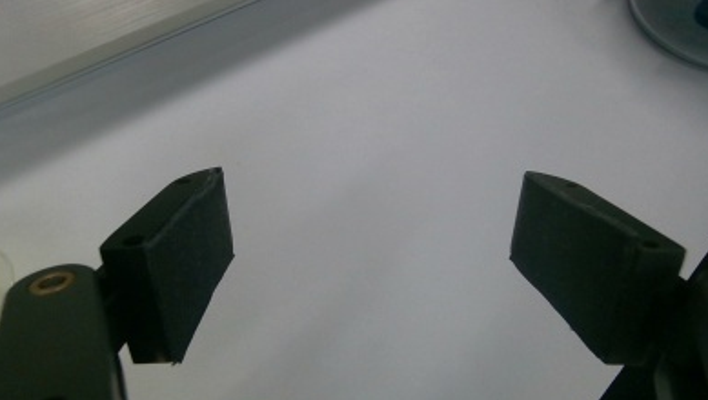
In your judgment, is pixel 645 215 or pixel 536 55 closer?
pixel 645 215

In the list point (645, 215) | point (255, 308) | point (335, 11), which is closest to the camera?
point (255, 308)

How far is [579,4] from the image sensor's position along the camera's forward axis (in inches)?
12.73

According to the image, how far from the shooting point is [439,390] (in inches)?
6.90

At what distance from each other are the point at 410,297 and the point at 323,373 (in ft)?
0.179

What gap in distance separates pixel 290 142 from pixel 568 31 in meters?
0.237

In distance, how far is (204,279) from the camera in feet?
0.296

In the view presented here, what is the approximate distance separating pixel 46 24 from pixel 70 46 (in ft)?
0.071

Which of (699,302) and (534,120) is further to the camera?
(534,120)

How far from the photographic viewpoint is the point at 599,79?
28.6cm

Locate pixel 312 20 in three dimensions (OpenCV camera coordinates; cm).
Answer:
(-2.9, -12.4, 27.3)

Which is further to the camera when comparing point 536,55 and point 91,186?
point 536,55

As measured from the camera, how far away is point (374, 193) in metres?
0.218

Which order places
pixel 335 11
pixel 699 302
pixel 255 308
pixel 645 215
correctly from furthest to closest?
pixel 335 11 → pixel 645 215 → pixel 255 308 → pixel 699 302

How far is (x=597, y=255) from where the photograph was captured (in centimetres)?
8.0

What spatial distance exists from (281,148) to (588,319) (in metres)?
0.175

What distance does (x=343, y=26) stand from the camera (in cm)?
27.5

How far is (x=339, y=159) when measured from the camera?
225 mm

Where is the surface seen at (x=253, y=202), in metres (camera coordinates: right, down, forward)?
(-0.052, 0.001, 0.205)

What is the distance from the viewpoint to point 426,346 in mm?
183

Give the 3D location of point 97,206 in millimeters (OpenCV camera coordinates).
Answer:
(-127, 3, 192)

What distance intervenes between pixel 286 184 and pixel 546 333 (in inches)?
5.97

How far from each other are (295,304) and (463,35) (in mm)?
224
